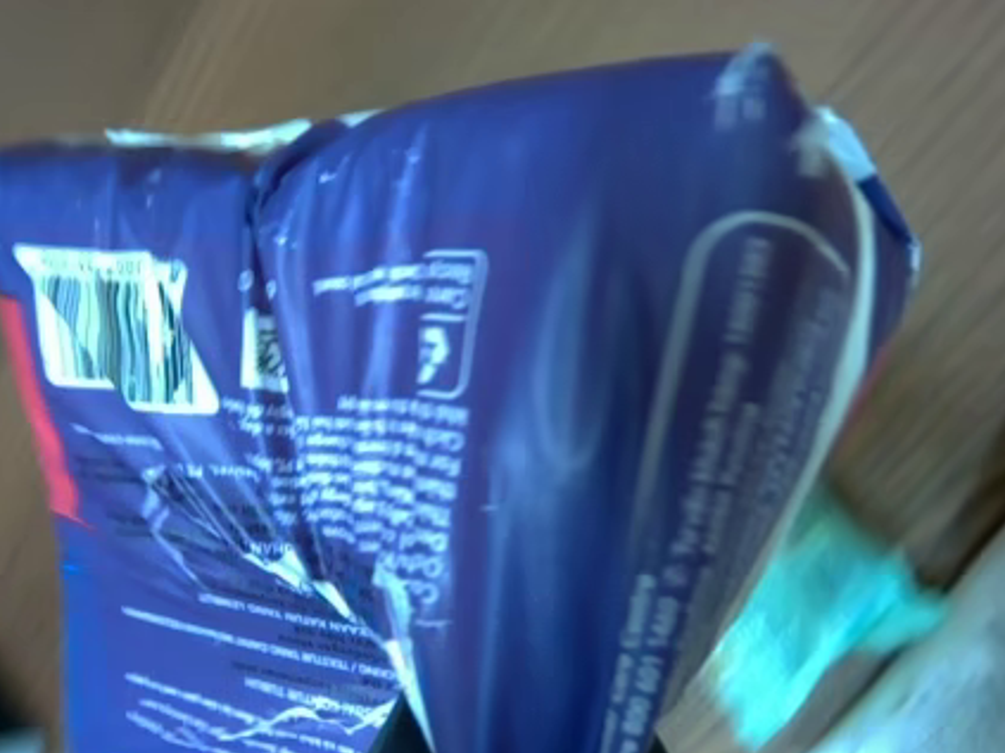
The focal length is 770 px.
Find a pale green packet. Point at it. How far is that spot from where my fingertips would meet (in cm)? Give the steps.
Where the fingertips would meet: at (516, 673), depth ≈ 9.5 cm
Pale green packet: at (839, 604), depth ≈ 23.0 cm
Forward = object depth - fingertip depth = 23.0 - 9.5 = 13.5 cm
Right of the fingertips ≈ 9.7 cm
Down from the fingertips ≈ 2.9 cm
Distance = √(forward² + right² + down²) = √(13.5² + 9.7² + 2.9²) = 16.9 cm
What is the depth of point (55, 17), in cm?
31.3
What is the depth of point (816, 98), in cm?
24.8
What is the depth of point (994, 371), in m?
0.231
